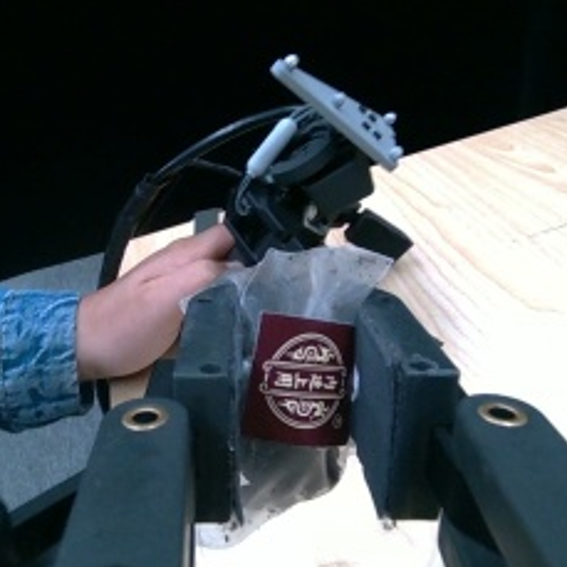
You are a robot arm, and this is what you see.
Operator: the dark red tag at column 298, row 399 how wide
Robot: 17 mm
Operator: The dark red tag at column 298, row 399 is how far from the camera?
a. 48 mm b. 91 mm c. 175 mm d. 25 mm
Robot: b
